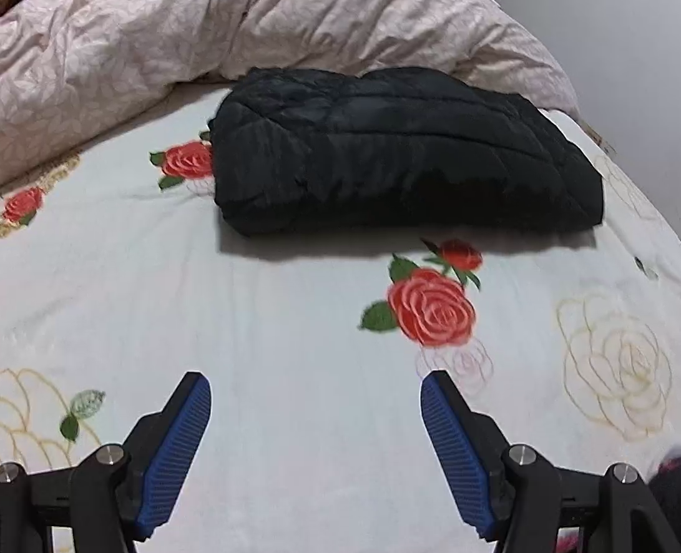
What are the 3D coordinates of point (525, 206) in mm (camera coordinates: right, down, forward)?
(210, -78, 394)

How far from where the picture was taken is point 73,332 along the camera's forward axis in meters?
0.271

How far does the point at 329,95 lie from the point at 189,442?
0.406 m

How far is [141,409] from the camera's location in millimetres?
246

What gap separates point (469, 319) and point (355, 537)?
22.1 centimetres

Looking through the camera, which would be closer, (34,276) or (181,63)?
(34,276)

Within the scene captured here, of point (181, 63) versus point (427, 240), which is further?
point (181, 63)

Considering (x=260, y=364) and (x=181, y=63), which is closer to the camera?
(x=260, y=364)

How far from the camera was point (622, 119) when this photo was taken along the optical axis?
3.476 feet

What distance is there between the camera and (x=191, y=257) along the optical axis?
13.78 inches

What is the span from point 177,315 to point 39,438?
16.2 centimetres

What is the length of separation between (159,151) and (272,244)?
0.231 metres

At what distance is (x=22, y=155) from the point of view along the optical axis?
0.361m

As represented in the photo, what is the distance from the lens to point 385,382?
300 millimetres

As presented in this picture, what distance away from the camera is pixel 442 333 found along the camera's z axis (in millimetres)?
338

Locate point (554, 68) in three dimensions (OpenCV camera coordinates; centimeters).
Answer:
(48.8, -46.1, 67.0)

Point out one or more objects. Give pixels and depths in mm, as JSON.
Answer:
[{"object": "bunched pink duvet", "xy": [170, 29], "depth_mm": 436}, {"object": "rose-patterned bed sheet", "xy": [257, 322], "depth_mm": 318}, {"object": "black quilted jacket", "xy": [401, 153], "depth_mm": 352}]

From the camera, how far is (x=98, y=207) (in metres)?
0.372
